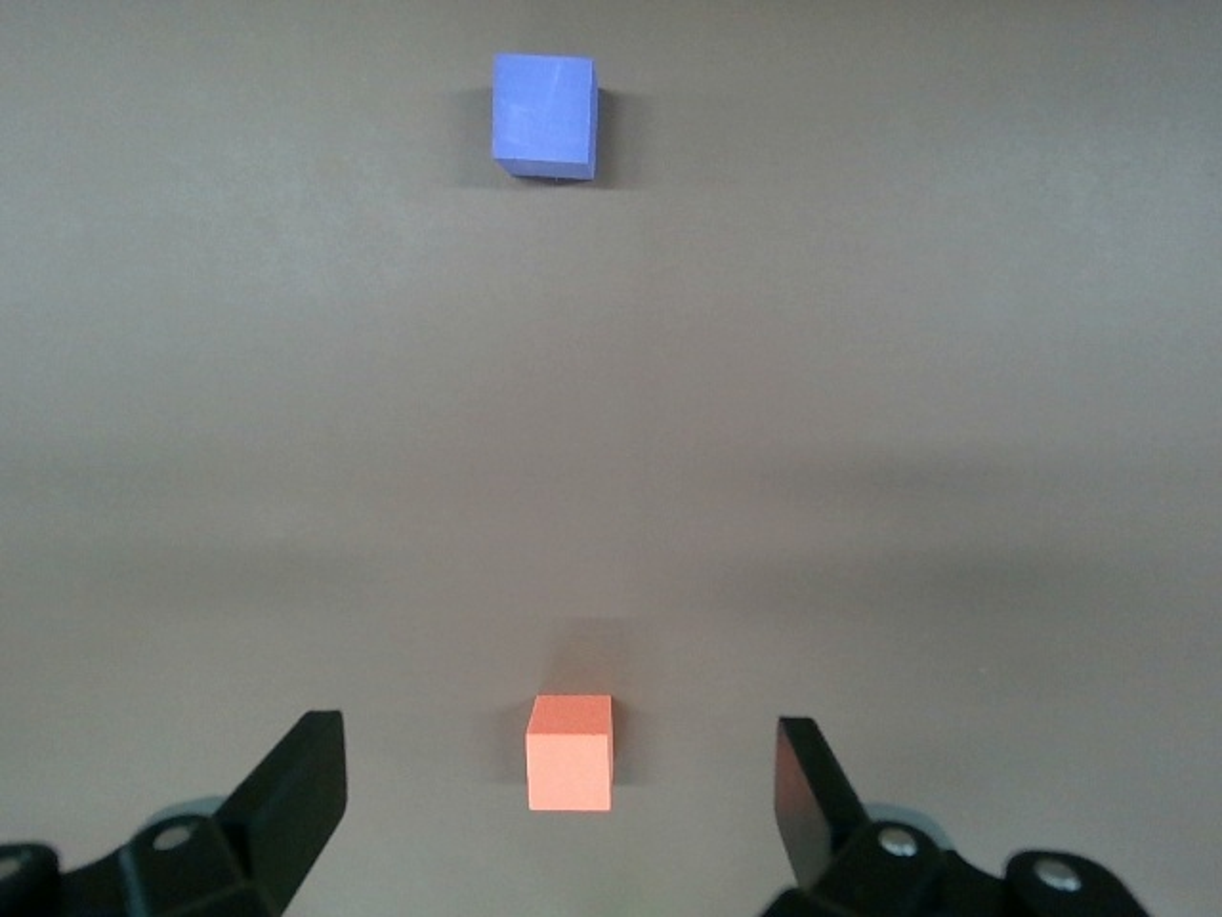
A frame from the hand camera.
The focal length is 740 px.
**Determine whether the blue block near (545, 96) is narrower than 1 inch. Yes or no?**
No

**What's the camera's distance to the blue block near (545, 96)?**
It's about 44.4 centimetres away.

